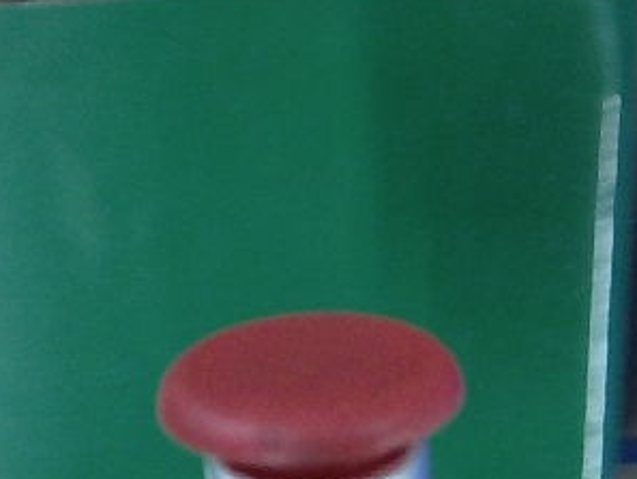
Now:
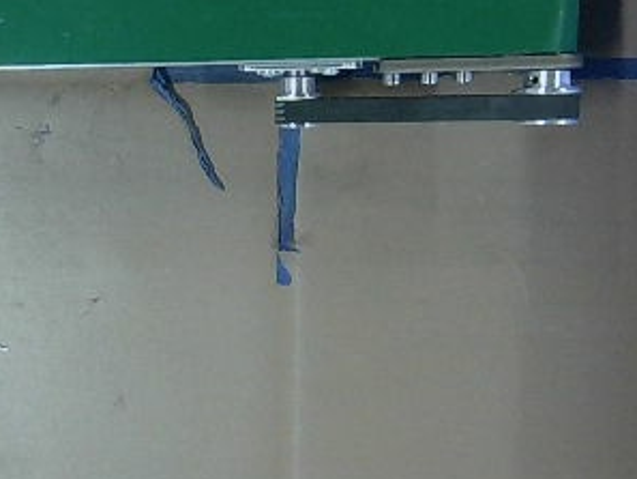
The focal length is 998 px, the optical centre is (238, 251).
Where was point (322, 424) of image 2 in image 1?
out of view
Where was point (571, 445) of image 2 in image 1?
out of view
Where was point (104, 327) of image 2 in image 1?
out of view
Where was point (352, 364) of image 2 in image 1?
out of view
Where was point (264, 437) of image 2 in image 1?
out of view
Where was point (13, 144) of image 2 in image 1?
out of view
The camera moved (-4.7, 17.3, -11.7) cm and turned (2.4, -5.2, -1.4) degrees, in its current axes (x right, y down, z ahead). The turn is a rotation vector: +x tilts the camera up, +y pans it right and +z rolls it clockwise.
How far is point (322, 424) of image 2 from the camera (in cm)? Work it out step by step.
Same point in image 1: out of view, so can't triangulate
Depth ≈ 49.2 cm
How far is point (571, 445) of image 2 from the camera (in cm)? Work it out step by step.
Same point in image 1: out of view, so can't triangulate
Depth ≈ 49.1 cm
